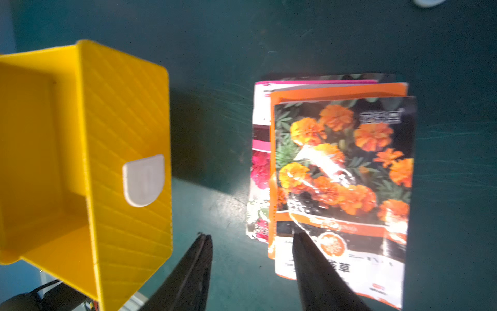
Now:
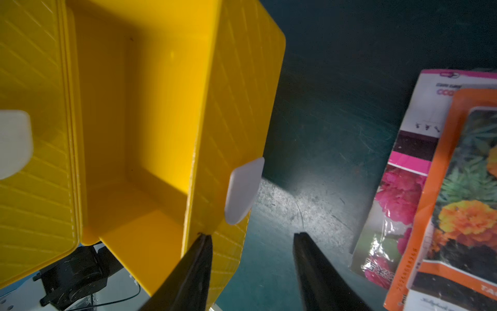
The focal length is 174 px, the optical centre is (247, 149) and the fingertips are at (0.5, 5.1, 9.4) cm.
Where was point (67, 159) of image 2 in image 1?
out of view
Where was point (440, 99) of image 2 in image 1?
[266, 100]
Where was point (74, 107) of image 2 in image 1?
out of view
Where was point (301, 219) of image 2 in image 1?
[216, 208]
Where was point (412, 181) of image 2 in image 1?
[264, 158]
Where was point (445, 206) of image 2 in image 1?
[280, 170]
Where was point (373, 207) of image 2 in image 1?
[251, 183]
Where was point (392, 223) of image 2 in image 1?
[262, 191]
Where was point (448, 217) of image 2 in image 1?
[284, 177]
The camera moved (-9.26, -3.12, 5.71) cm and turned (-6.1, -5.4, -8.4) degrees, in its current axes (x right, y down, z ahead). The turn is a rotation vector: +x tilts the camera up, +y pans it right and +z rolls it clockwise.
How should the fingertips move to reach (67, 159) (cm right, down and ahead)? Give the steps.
In image 1: out of view, so can't triangulate
Depth by eye: about 12.6 cm
Right of the camera = (x - centre x) * depth / focal length = (67 - 247) * 12.6 / 174 = -13.0 cm
Down from the camera = (y - centre y) * depth / focal length = (159 - 149) * 12.6 / 174 = 0.7 cm
From the fingertips = (right, down, depth) - fingertips = (-13.0, 0.7, 12.6) - (0.5, 5.1, 9.4) = (-13.5, -4.4, 3.2) cm
Would the fingertips close on that exact spot? no
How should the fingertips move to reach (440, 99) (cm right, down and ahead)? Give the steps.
In image 1: (266, 100)
Lens distortion: small
With the camera's turn undone = (266, 100) rotated by (6.1, 5.4, 8.4) degrees = (293, 83)
Shift in x = 293 - 440 = -147 px
Pixels from centre = 293 - 247 = 46 px
Depth = (focal length * move right - pixels from centre * move ahead) / shift = (174 * (-9.26) - 46 * 5.71) / (-147) = (-1611.24 - 262.66) / (-147) = -1873.9 / (-147) = 12.7 cm
Right of the camera: about 14.1 cm
Down from the camera: about -3.4 cm
From the fingertips = (right, down, depth) - fingertips = (14.1, -3.4, 12.7) - (0.5, 5.1, 9.4) = (13.6, -8.5, 3.3) cm
Would the fingertips close on that exact spot? no
